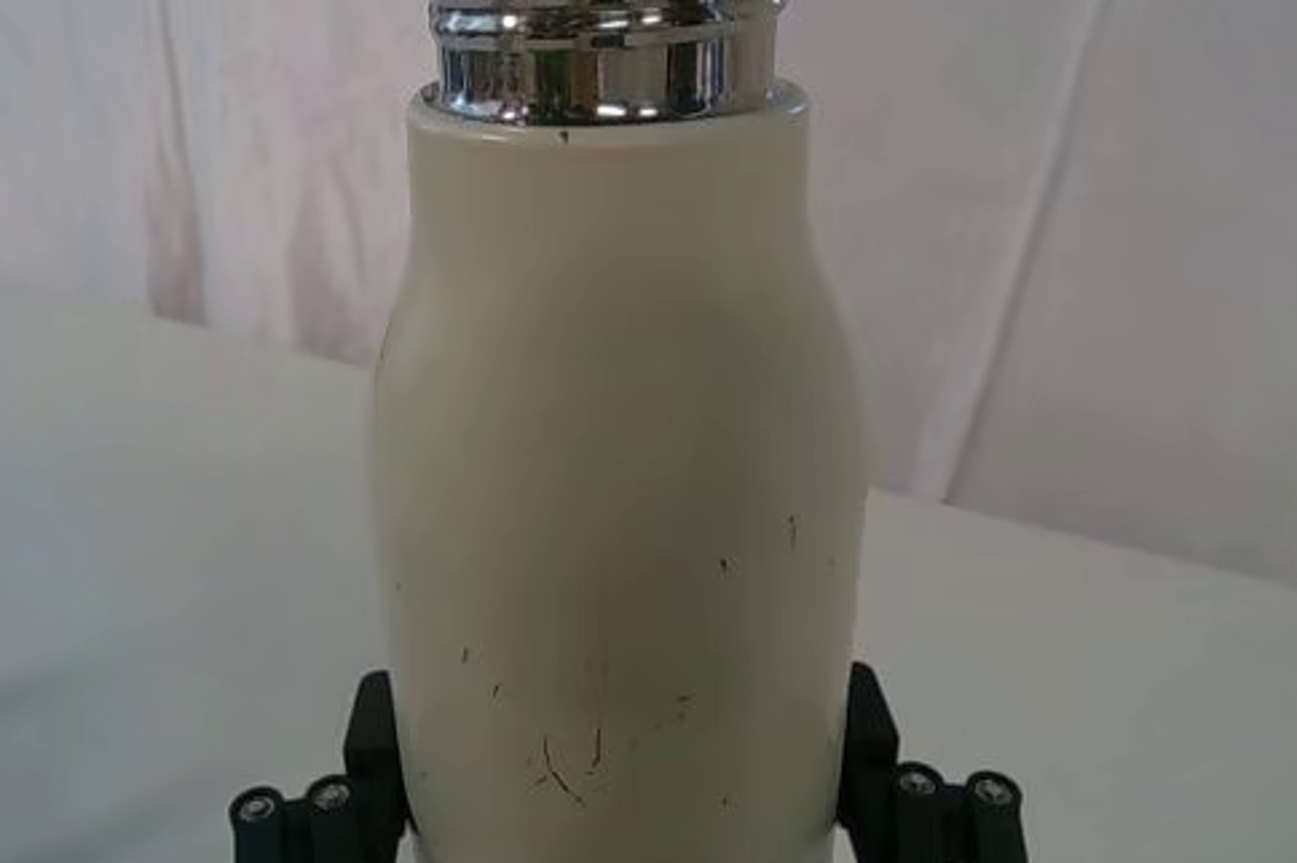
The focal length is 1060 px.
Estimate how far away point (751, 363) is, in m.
0.119
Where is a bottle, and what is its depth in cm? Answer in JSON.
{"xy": [617, 475], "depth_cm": 12.0}
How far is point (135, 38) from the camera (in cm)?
69.0
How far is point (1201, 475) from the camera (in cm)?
47.2
